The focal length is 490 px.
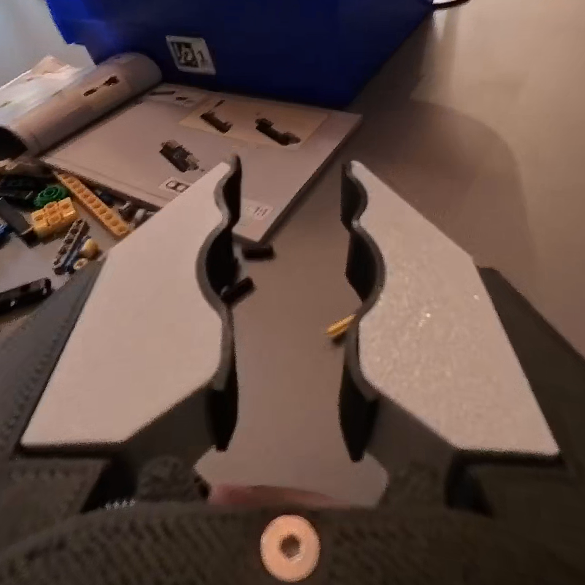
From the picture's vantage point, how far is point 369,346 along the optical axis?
0.079m

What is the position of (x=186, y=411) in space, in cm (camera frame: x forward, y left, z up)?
(7.2, 1.4, -1.5)

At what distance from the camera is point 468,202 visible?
9.93 inches

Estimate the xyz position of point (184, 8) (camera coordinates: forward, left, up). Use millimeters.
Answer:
(321, 77, 205)

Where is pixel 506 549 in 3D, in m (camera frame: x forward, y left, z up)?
(0.055, -0.022, -0.025)

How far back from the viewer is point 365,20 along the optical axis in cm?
30.3

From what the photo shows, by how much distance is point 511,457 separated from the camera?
0.067 meters

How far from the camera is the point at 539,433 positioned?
69 mm

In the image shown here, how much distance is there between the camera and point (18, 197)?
310mm

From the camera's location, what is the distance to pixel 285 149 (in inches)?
11.91

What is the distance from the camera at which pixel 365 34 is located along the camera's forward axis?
1.008ft

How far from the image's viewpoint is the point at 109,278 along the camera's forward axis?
0.091 metres
